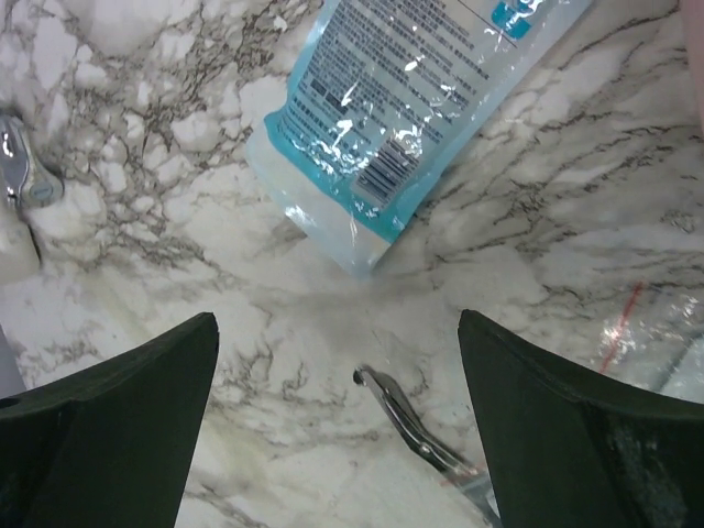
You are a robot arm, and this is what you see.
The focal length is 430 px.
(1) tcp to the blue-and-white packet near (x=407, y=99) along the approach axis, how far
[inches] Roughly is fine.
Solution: 3 in
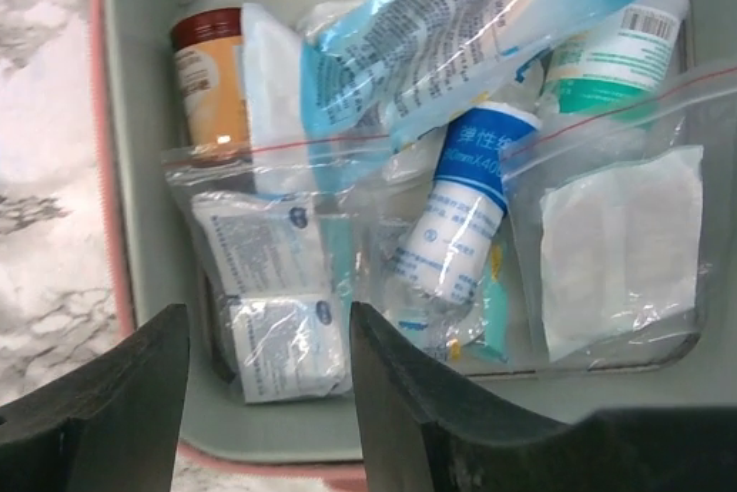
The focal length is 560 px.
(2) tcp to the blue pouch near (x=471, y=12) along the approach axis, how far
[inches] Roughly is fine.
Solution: 5 in
